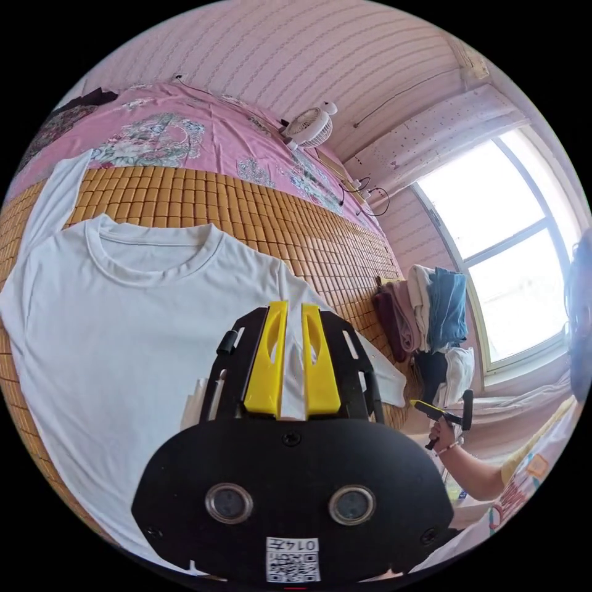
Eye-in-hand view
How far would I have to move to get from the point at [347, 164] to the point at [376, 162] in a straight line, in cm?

distance from the point at [347, 164] to the point at [376, 162] is roughly 39.1 centimetres

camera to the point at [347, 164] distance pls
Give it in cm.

In this image, the depth of the point at [347, 164] is roughly 182.6 centimetres.

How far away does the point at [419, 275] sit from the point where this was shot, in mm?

The estimated depth of the point at [419, 275] from the camera is 654 millimetres.

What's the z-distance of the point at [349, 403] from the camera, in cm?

In camera coordinates, the point at [349, 403] has a depth of 6.1 centimetres.

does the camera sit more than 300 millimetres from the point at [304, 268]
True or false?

true

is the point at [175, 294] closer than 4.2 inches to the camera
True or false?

false

